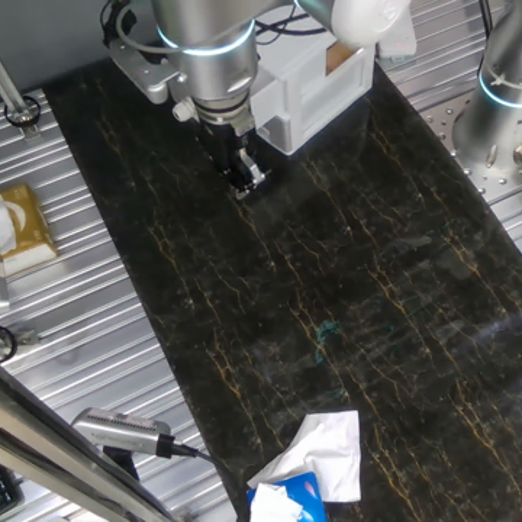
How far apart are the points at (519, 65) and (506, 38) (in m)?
0.046
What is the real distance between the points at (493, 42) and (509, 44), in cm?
4.3
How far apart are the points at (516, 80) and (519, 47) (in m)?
0.063
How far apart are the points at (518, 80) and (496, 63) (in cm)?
4.3
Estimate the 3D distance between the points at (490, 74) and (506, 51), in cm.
6.4
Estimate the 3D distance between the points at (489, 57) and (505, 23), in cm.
7.2
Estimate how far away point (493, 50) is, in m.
1.032
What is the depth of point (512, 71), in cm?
102.2
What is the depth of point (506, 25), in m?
0.984
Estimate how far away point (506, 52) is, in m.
1.005
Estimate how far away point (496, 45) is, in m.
1.020
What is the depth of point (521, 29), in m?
0.960
